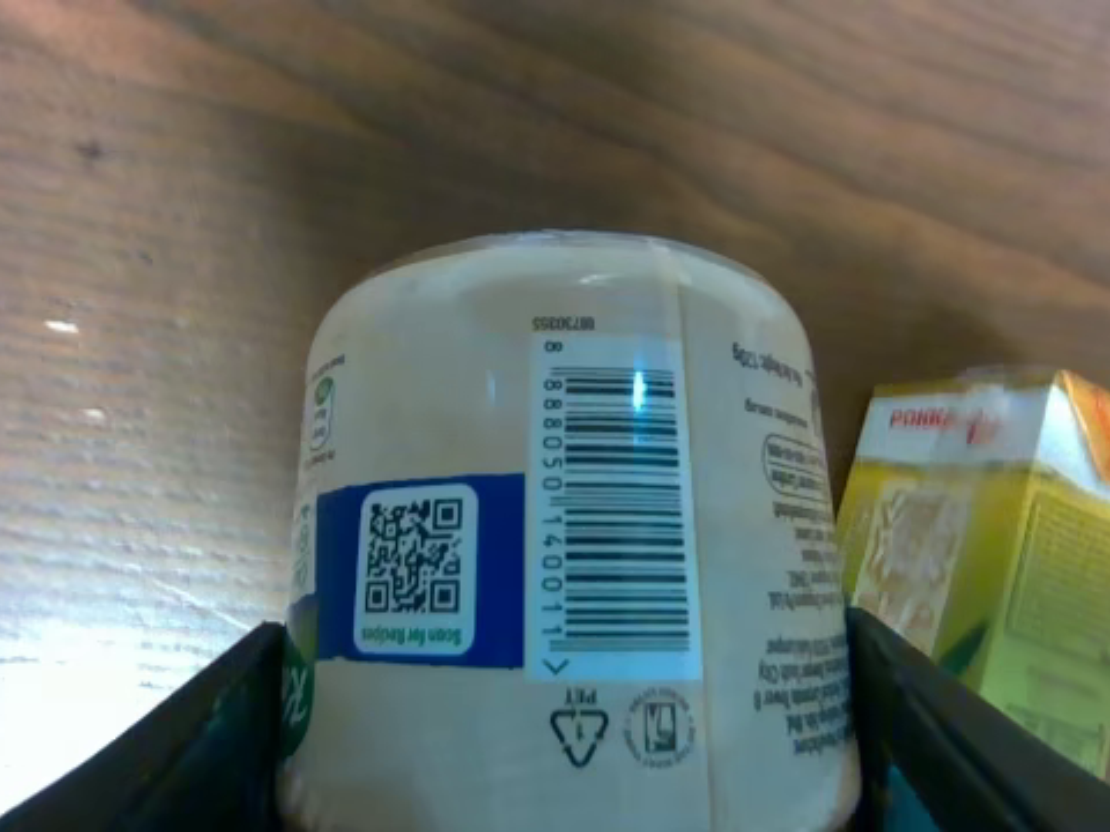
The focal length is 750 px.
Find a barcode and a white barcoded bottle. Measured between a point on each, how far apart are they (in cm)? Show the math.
Barcode: pixel (613, 530), depth ≈ 6.8 cm
White barcoded bottle: pixel (567, 608), depth ≈ 6.6 cm
Difference across the image ≈ 0.8 cm
Depth difference = 6.8 - 6.6 = 0.2 cm
Distance = √(difference across the image² + depth difference²) = √(0.8² + 0.2²) = 0.8 cm
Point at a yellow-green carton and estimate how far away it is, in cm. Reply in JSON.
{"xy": [1014, 461], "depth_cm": 15.3}
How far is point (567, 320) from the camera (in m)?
0.07
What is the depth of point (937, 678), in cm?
7.1
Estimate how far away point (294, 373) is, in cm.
15.7
